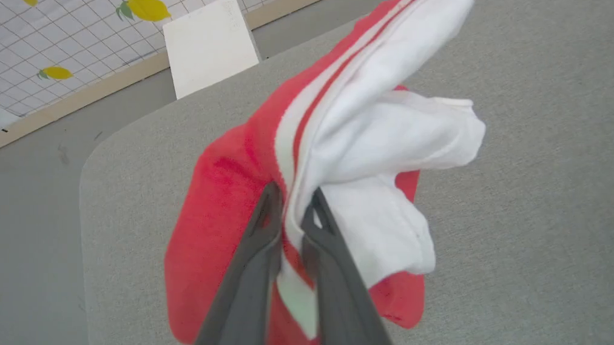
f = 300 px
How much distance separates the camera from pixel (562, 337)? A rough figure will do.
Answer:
272 mm
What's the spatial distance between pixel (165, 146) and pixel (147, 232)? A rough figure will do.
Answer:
121 mm
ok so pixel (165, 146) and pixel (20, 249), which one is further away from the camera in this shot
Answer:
pixel (20, 249)
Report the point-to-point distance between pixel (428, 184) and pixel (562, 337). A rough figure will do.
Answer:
174 mm
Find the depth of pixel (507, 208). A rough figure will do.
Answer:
302 mm
